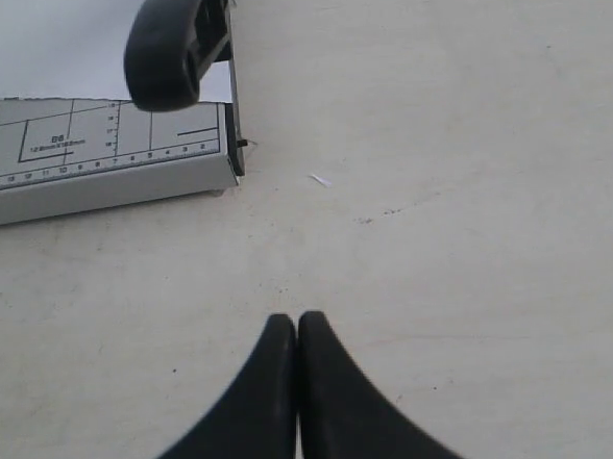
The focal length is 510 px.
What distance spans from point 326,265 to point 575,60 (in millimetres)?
219

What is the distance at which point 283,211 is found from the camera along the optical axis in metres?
0.31

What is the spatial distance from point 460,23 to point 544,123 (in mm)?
103

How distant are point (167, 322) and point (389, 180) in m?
0.15

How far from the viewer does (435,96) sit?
33.9 cm

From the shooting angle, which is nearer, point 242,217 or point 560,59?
point 242,217

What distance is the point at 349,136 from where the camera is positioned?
12.98 inches

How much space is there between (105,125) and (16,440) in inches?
6.91

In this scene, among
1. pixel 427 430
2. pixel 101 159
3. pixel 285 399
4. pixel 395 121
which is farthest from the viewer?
pixel 395 121

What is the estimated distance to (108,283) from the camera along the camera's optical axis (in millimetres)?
295

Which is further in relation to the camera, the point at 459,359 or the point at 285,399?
the point at 459,359

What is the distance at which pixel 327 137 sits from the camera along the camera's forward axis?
0.33m

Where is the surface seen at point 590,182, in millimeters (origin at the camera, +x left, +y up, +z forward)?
(-161, 27, 297)

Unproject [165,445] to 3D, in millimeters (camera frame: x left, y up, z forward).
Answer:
(68, -103, 250)

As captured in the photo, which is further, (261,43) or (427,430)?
(261,43)

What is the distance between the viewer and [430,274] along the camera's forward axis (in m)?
0.28

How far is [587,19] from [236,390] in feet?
1.26

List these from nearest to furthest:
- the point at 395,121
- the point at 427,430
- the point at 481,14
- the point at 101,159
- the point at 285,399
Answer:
1. the point at 285,399
2. the point at 427,430
3. the point at 101,159
4. the point at 395,121
5. the point at 481,14

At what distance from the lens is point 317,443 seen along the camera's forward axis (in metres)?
0.07

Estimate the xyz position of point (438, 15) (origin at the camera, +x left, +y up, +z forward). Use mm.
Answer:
(-97, 158, 377)

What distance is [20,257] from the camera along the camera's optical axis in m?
0.31

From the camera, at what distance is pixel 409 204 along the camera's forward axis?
0.30 m

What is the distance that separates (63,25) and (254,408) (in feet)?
1.19
